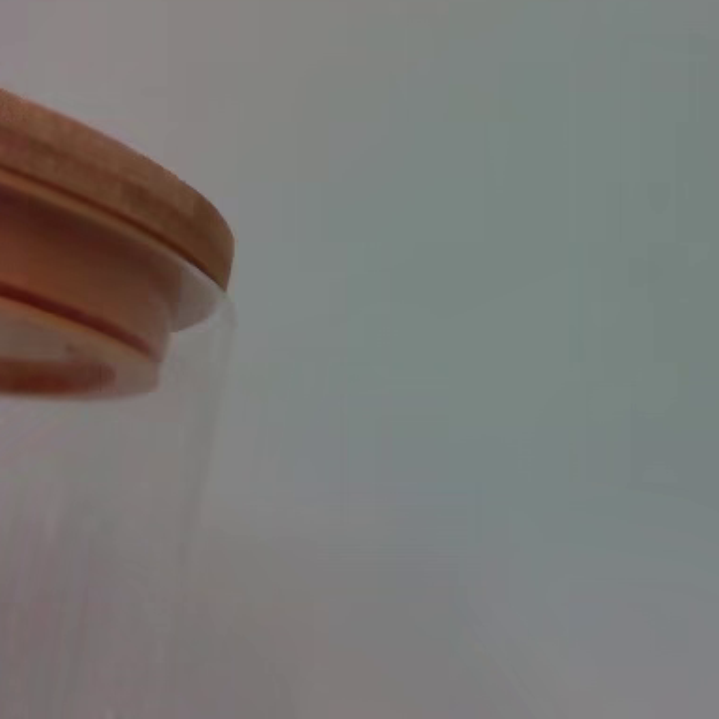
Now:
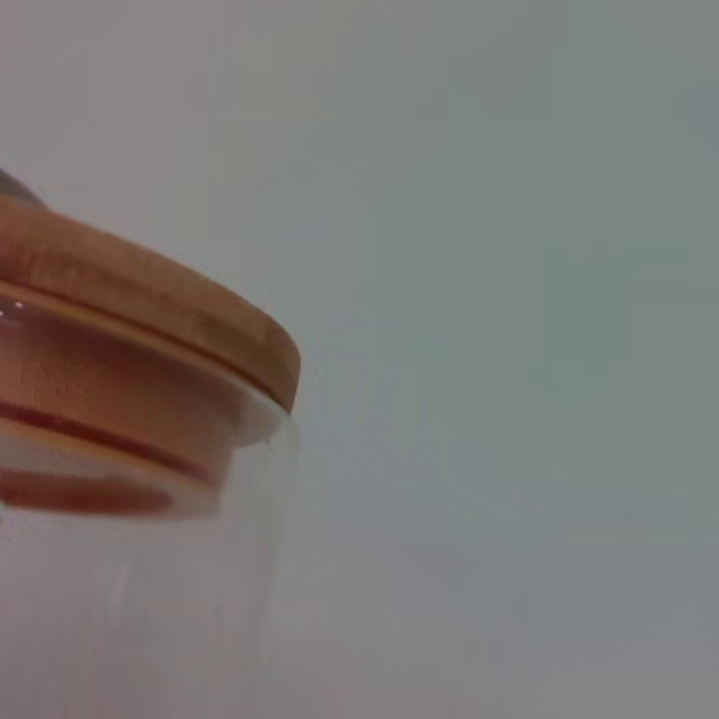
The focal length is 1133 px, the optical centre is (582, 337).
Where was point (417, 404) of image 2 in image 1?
[363, 300]
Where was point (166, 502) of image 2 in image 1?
[107, 376]
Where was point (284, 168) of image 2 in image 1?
[227, 69]
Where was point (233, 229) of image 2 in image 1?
[178, 131]
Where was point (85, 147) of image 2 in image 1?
[28, 49]
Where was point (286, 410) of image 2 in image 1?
[221, 286]
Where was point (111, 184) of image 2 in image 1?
[55, 86]
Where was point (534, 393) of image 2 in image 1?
[477, 289]
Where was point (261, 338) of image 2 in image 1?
[191, 211]
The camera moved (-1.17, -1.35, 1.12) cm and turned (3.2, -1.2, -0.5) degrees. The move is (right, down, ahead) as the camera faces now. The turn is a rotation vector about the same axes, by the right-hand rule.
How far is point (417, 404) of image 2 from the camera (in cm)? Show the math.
In image 1: (363, 300)
Lens distortion: small
With the camera's turn undone = (363, 300) rotated by (-3.2, 1.2, 0.5) degrees = (388, 362)
Shift in y = 362 - 404 = -42 px
Pixels from centre = 362 - 337 = 25 px
Depth = (focal length × move down - pixels from centre × move ahead) / shift = (1133 × (-1.35) - 25 × 1.12) / (-42) = (-1529.55 - 28) / (-42) = -1557.55 / (-42) = 37.1 cm
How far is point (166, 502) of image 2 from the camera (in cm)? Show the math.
In image 1: (107, 376)
Lens distortion: small
With the camera's turn undone = (107, 376) rotated by (-3.2, 1.2, 0.5) degrees = (133, 435)
Shift in y = 435 - 502 = -67 px
Pixels from centre = 435 - 337 = 98 px
Depth = (focal length × move down - pixels from centre × move ahead) / shift = (1133 × (-1.35) - 98 × 1.12) / (-67) = (-1529.55 - 109.76) / (-67) = -1639.31 / (-67) = 24.5 cm
